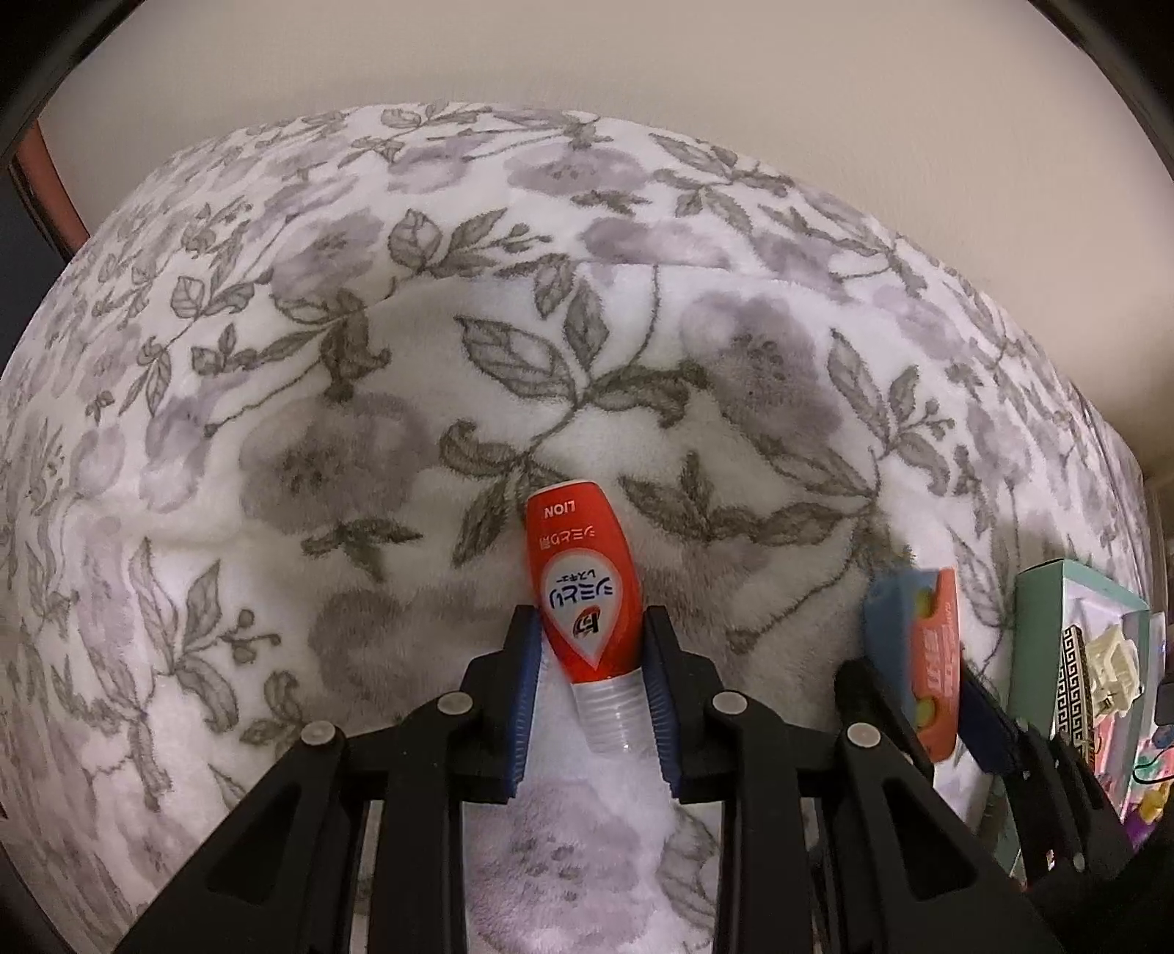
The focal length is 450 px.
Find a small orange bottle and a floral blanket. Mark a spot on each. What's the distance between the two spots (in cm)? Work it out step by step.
Small orange bottle: pixel (580, 558), depth ~ 11.2 cm
Floral blanket: pixel (291, 398), depth ~ 14.0 cm
Gap in the image plane ~ 12.1 cm
Depth gap = 14.0 - 11.2 = 2.8 cm
Total distance = sqrt(gap in the image plane**2 + depth gap**2) = sqrt(12.1**2 + 2.8**2) = 12.4 cm
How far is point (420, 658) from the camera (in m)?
0.118
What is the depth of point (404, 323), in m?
0.153
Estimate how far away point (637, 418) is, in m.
0.146
